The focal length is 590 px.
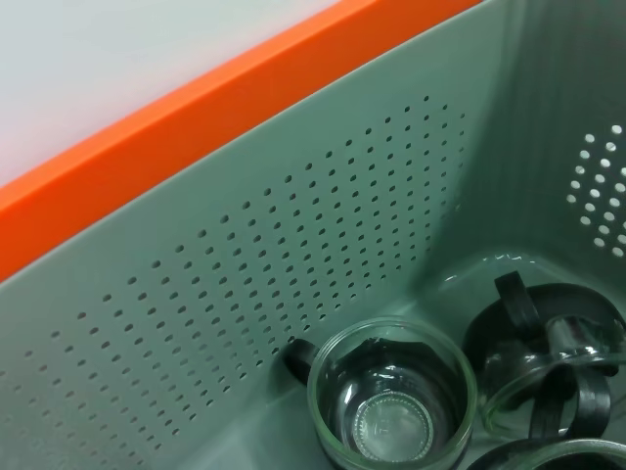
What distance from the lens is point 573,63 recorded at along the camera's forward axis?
0.261 metres

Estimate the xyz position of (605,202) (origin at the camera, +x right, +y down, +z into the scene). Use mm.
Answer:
(147, -18, 295)

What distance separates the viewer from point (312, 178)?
24.0 centimetres

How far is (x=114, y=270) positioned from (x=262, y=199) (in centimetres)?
6.0

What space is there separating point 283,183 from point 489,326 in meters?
0.121

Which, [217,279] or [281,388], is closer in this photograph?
[217,279]

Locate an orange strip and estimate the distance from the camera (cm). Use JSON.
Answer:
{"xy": [197, 128], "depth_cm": 19.4}

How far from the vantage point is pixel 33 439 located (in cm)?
22.7

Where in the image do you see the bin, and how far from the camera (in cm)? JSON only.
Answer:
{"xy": [245, 295], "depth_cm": 25.7}

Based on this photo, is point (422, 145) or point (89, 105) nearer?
point (89, 105)

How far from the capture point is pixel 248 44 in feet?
0.657

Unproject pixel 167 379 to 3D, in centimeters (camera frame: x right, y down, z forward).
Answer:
(-5.9, 6.0, 25.6)

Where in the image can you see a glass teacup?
(391, 401)

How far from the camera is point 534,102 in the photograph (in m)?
0.279

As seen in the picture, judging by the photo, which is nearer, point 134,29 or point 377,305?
point 134,29

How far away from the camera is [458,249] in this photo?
13.53 inches

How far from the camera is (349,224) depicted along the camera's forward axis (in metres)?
0.273

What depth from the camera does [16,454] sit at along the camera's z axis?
0.225 meters

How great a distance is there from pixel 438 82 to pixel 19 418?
0.682 ft

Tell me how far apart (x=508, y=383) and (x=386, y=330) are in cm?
6.2
